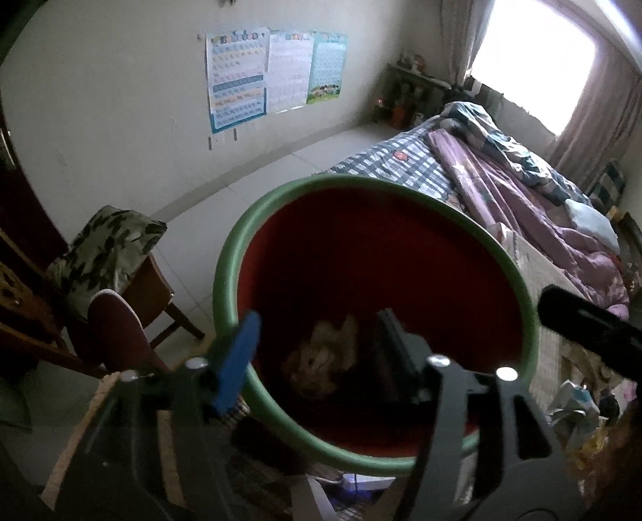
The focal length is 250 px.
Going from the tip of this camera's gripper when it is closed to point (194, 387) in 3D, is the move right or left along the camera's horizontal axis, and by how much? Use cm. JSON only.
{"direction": "left", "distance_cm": 3.8}

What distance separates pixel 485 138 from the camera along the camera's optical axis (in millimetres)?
1150

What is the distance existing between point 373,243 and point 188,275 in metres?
1.068

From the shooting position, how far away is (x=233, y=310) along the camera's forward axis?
11.6cm

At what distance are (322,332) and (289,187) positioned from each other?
0.141 m

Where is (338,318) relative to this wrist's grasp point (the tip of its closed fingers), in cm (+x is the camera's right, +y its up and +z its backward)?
(2.0, -3.6, -12.9)

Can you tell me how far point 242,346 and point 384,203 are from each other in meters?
0.189

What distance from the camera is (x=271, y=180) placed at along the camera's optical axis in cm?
154.2

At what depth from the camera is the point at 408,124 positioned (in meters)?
2.360

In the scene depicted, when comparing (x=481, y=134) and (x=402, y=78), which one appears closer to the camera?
(x=481, y=134)

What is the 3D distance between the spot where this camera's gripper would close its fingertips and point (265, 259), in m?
0.078

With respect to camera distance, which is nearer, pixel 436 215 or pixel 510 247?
pixel 436 215

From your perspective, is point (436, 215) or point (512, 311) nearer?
point (512, 311)

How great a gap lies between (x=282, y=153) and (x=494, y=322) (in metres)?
1.782

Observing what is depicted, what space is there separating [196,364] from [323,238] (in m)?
0.176

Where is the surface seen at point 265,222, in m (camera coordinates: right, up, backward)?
(-0.038, 0.021, -0.169)

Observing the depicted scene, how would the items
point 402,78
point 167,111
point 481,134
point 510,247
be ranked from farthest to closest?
point 402,78
point 481,134
point 167,111
point 510,247

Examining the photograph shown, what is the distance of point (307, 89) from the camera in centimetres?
145.2

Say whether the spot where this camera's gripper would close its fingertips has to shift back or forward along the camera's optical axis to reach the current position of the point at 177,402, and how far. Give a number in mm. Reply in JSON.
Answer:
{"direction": "back", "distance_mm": 78}

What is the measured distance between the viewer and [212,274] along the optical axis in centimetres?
108.6

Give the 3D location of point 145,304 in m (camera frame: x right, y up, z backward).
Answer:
(-0.462, -0.141, -0.526)

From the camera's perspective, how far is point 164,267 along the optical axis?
1060 mm

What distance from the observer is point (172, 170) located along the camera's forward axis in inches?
42.76

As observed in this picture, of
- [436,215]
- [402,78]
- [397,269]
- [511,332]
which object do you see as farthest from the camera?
[402,78]

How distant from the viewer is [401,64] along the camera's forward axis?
2.013 meters

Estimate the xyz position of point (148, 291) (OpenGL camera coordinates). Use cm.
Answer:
(-46.6, -10.7, -54.7)

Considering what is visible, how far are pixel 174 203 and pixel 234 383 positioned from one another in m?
1.436
